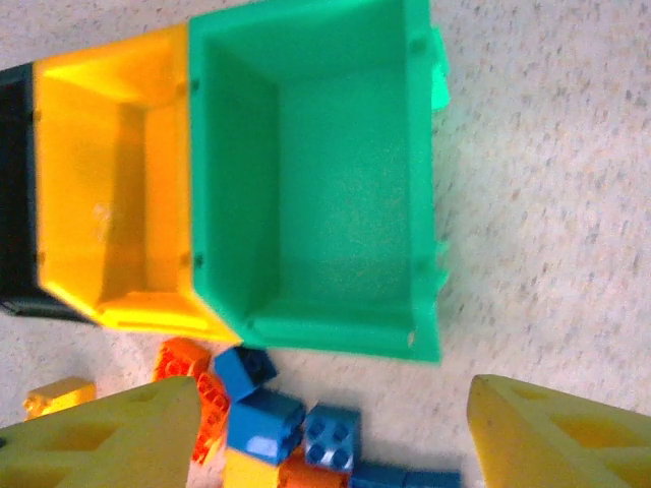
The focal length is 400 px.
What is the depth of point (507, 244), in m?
0.22
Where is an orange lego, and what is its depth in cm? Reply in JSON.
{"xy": [68, 391], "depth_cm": 33.0}
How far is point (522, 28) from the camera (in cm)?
21.4
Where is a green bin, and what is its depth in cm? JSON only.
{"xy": [315, 96], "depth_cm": 25.6}
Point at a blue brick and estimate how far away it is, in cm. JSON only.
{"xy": [265, 421], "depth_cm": 24.8}
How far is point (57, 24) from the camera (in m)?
0.35
